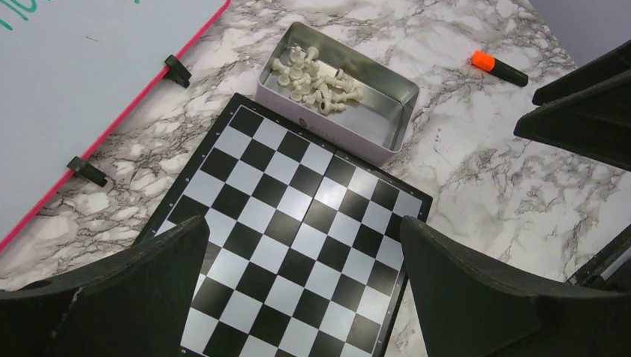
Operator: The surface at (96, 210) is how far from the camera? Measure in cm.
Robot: 33.5cm
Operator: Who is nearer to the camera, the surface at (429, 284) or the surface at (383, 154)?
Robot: The surface at (429, 284)
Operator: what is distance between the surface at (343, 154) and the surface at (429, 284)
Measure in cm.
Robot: 30.4cm
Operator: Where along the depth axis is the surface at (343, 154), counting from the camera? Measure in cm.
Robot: 40.8cm
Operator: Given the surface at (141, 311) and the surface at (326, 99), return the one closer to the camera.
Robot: The surface at (141, 311)
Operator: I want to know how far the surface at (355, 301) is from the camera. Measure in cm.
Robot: 35.4cm
